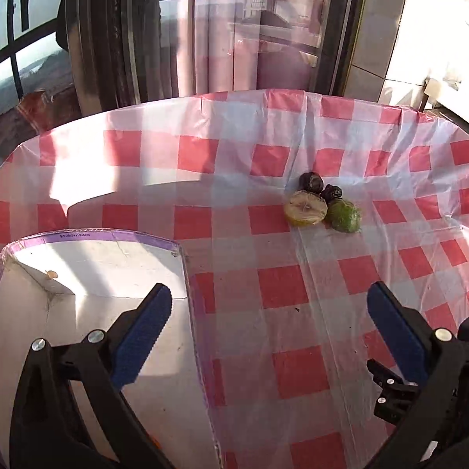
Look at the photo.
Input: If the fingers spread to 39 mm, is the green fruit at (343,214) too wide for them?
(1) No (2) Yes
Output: (2)
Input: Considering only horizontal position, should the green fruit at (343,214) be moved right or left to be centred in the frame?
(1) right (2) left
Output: (2)
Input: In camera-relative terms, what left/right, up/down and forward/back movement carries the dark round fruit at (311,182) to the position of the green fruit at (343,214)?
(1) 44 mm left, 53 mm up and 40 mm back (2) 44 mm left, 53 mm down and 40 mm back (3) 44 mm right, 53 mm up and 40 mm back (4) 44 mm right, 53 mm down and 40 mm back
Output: (4)
